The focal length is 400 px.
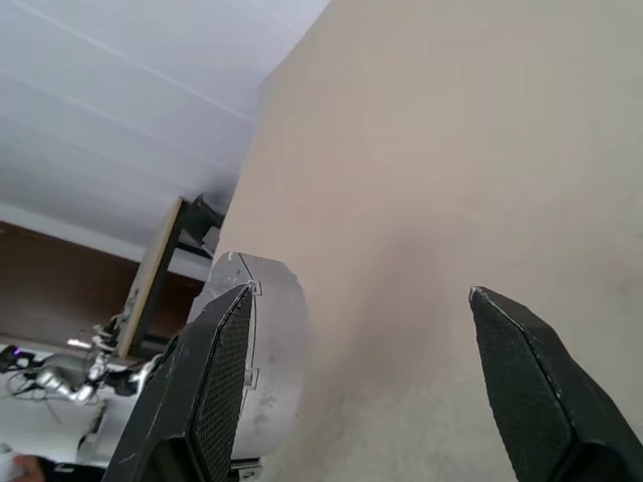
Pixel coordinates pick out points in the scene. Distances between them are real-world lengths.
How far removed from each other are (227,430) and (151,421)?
0.02 metres

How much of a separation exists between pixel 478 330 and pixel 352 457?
14.7cm

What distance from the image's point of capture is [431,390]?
184 mm

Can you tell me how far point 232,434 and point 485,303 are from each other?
67mm

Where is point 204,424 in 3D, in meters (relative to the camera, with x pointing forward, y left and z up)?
(0.066, 0.019, -0.031)

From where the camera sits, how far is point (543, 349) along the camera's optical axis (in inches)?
2.96

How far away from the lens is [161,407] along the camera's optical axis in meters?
0.06

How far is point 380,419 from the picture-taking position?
20.5 cm

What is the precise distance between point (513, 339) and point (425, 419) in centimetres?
11.7

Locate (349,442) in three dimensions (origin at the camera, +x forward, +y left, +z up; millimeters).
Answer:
(219, -18, -112)

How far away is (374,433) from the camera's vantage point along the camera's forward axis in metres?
0.20

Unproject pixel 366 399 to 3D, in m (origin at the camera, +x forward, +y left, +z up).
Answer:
(0.219, -0.028, -0.088)

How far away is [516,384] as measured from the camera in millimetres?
79

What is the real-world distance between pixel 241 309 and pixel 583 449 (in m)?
0.07

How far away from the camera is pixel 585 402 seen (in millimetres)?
66

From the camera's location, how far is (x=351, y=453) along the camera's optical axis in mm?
215

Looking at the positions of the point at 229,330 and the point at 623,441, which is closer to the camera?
the point at 623,441

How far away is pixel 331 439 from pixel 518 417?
0.18 m

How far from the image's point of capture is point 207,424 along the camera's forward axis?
0.07m
